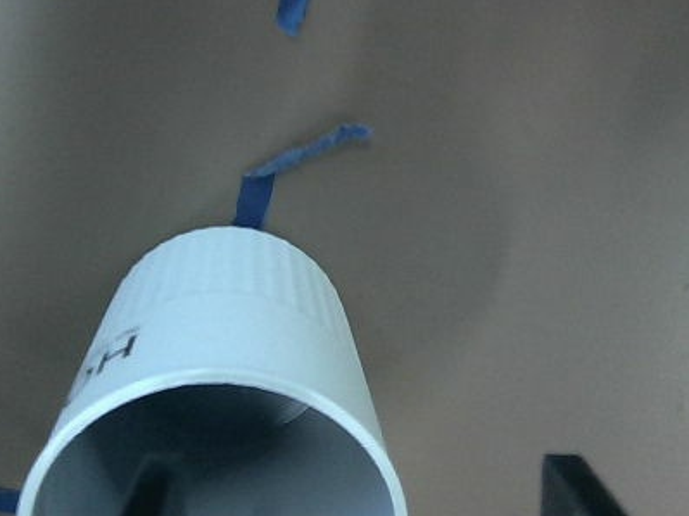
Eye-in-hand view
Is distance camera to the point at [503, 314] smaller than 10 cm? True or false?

false

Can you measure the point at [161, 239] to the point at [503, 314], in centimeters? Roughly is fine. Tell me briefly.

I get 11 cm.

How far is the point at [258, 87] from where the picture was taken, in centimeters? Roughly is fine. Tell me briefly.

Close to 23 cm.

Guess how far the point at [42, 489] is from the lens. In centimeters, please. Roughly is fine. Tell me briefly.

Roughly 17 cm from the viewpoint.

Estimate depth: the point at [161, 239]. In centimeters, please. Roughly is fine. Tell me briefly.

It's about 25 cm away.

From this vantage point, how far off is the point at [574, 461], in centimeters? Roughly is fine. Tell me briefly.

I'd estimate 15 cm.

